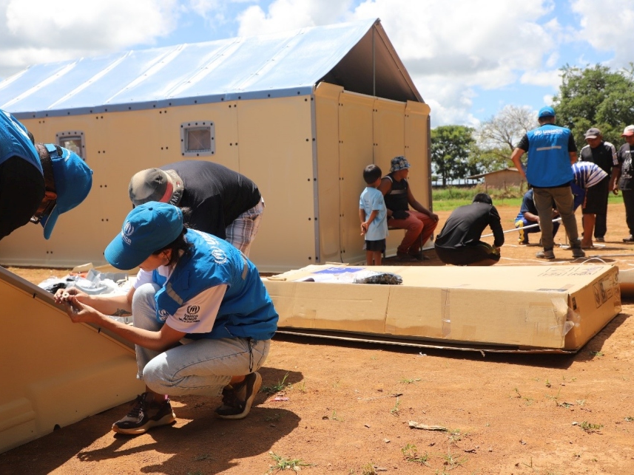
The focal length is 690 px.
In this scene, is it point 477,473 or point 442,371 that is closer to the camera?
point 477,473

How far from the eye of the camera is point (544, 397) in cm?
357

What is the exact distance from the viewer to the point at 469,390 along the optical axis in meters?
3.75

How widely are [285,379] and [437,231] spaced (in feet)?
33.7

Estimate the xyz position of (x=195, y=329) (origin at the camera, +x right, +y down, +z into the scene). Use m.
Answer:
(-0.53, 0.41, 3.00)

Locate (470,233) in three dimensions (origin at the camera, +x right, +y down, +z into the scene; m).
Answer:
(1.58, -0.05, 7.09)

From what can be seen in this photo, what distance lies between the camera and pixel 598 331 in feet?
16.0

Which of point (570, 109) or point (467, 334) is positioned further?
point (570, 109)

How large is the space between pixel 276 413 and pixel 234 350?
0.51 m

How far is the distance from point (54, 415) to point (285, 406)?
1154 mm

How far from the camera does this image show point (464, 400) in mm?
3588

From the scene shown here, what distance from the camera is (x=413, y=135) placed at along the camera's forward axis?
10401mm

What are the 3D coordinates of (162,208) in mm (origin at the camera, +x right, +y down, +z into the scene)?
(-651, -122, 2882)

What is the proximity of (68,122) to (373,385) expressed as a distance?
7.24m

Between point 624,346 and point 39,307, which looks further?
point 624,346

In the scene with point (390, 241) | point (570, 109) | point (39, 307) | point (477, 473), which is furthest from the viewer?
point (570, 109)

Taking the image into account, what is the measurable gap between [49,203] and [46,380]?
45.7 inches

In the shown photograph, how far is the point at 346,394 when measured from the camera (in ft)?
12.4

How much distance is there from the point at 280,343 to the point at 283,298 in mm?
341

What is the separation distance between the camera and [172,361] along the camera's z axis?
3.09 meters

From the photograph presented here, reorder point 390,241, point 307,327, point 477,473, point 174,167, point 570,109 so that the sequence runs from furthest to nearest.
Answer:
point 570,109 → point 390,241 → point 307,327 → point 174,167 → point 477,473

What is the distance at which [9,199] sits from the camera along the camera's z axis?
2155 mm

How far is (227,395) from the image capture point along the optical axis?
11.3 ft
